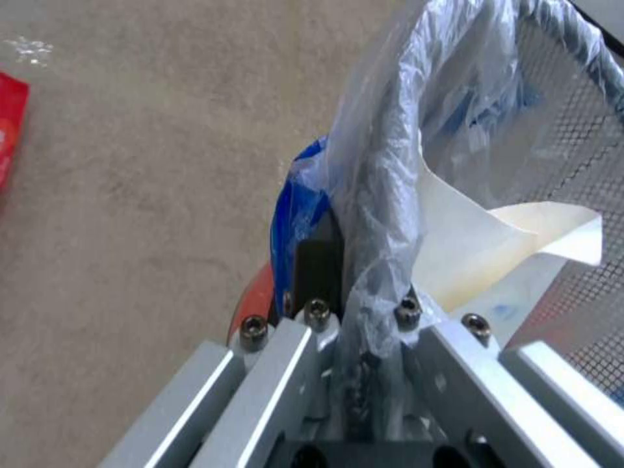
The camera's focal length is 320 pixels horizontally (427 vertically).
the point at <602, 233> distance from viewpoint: 173mm.
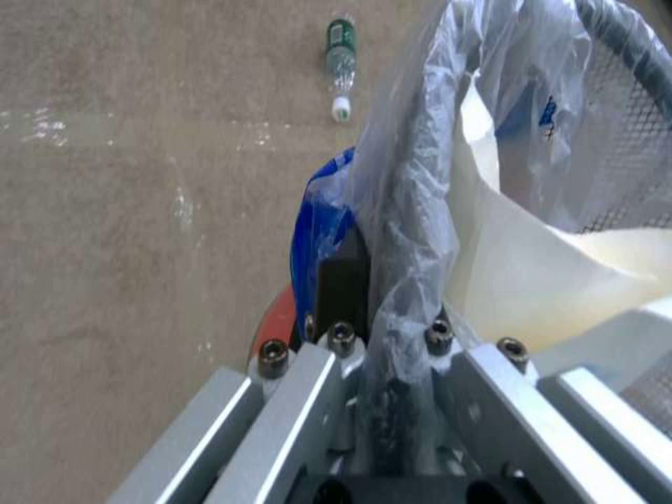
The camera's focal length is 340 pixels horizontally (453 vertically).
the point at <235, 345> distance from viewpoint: 447mm.
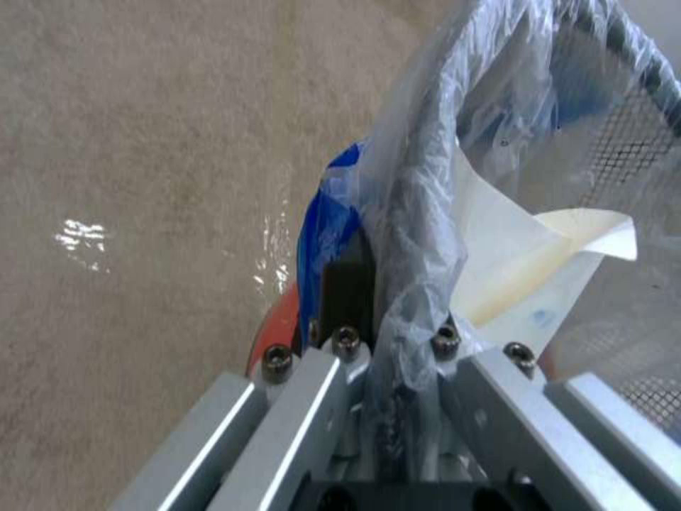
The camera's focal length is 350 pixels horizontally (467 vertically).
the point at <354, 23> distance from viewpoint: 783mm.
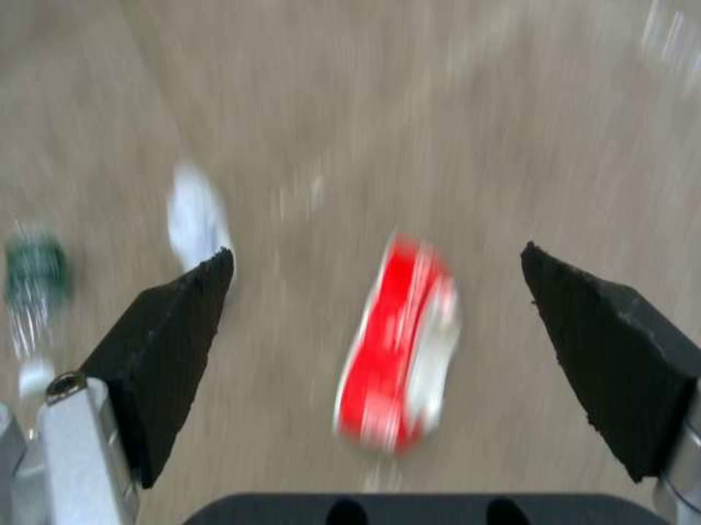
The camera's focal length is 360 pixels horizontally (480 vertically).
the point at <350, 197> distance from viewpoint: 453mm.
